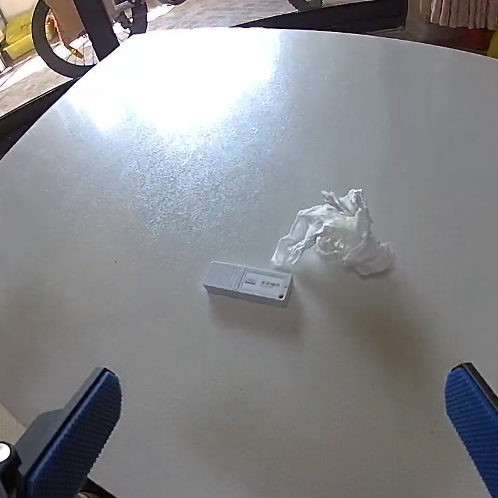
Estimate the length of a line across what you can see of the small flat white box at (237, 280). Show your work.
Physical size ~ 5.9 cm
Edges: (204, 275), (290, 290)
Apparent size = sqrt((290 - 204)**2 + (290 - 275)**2) = 87 px
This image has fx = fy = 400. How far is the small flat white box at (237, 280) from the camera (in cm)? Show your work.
Depth = focal length * physical size / apparent size = 400 * 5.9 / 87 = 27.1 cm
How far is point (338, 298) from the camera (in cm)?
24.7
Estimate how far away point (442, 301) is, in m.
0.235
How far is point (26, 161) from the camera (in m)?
0.404
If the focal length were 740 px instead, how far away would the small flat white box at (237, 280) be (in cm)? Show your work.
Depth = focal length * physical size / apparent size = 740 * 5.9 / 87 = 50.2 cm
